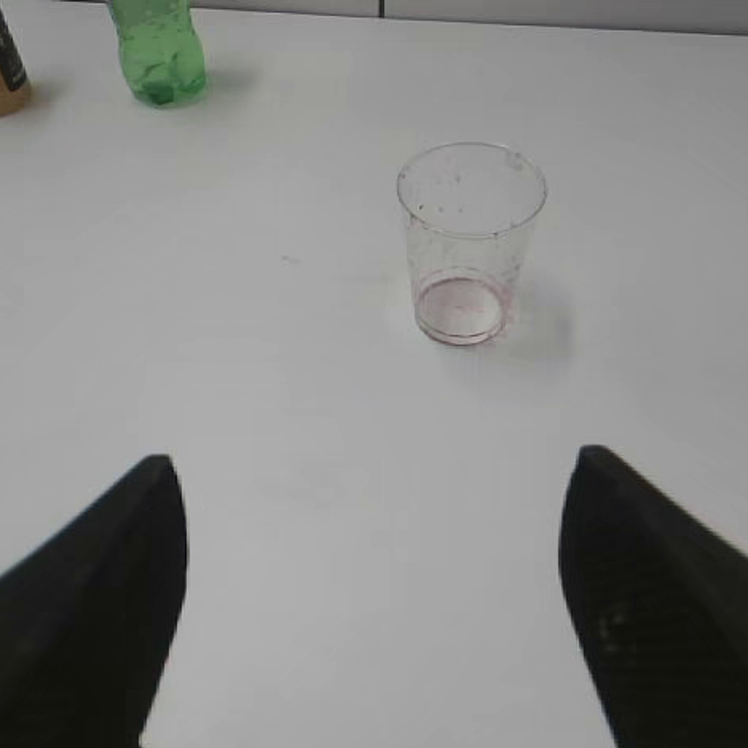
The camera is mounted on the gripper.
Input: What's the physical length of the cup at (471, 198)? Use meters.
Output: The longest visible dimension of the cup at (471, 198) is 0.105 m.
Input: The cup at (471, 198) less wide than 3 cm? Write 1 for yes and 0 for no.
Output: 0
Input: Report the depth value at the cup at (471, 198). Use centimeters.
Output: The cup at (471, 198) appears at a camera distance of 41.8 cm.
